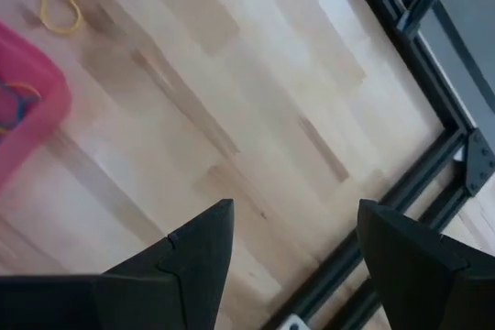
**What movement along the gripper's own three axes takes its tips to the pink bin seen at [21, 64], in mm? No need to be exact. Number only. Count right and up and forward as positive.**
[-205, +48, +144]

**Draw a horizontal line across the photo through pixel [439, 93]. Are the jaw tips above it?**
no

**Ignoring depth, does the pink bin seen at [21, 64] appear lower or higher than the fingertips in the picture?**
higher

